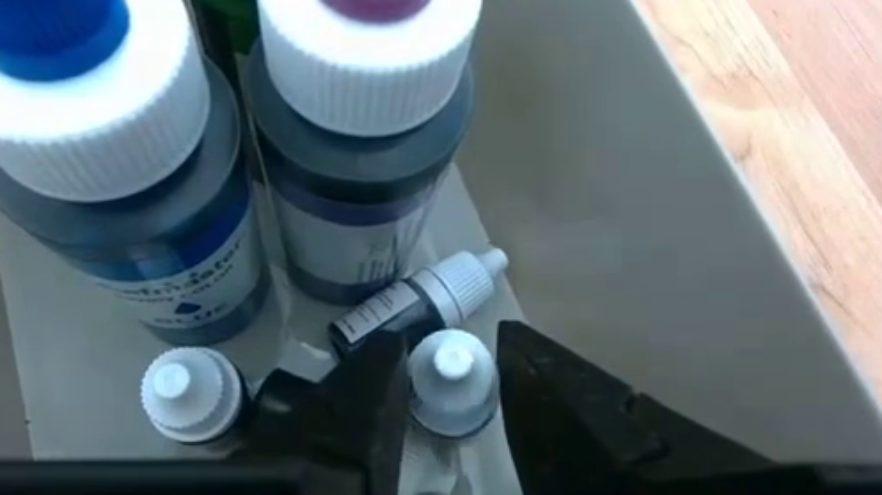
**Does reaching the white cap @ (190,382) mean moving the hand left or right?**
left

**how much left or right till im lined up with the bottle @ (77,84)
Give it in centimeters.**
4.3 cm to the left

